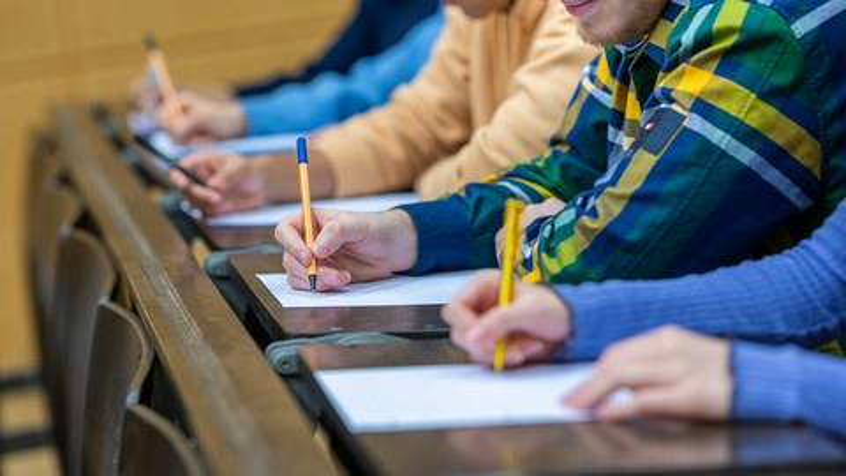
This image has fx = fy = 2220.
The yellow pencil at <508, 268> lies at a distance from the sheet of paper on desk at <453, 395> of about 0.12 m.
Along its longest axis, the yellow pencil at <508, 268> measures 0.15 m.
